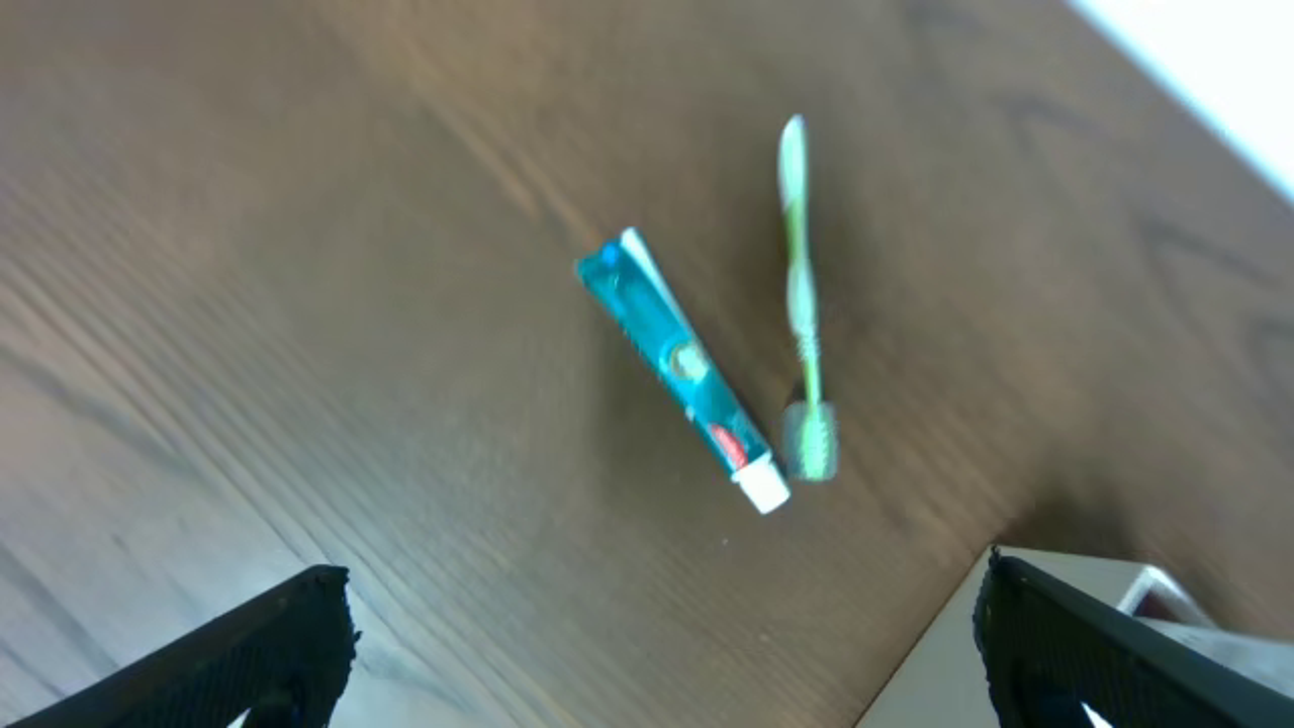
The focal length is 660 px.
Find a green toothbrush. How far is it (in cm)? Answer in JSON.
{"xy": [811, 443], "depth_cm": 30.5}
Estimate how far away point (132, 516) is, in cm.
26.1
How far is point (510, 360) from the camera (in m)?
0.30
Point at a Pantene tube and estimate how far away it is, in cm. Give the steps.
Location: (617, 271)
Opposite edges: (603, 247), (776, 506)
Size in the image = sqrt((776 - 603)^2 + (506 - 247)^2) = 311 px
True size ≈ 14.6 cm
Depth = focal length * true size / size in the image = 660 * 14.6 / 311 = 31.0 cm
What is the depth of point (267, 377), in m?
0.28
